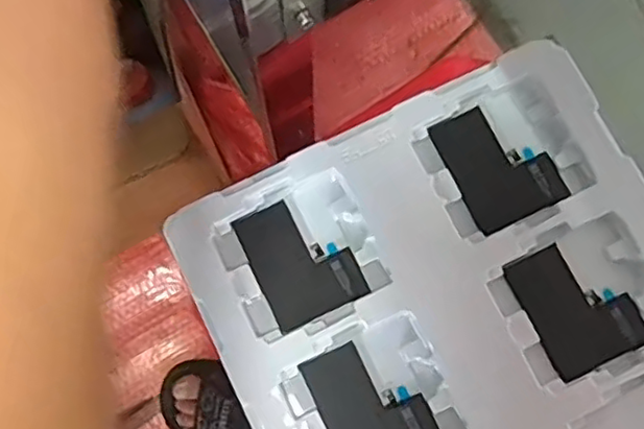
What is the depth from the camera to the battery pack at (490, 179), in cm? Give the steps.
Opposite edges: (470, 108), (528, 217)
True span across the line of sight ~ 7.8 cm
Span in the image = sqrt((528 - 470)**2 + (217 - 108)**2) = 123 px
Focal length ~ 670 px
Distance = focal length * true span / span in the image = 670 * 7.8 / 123 = 42.5 cm
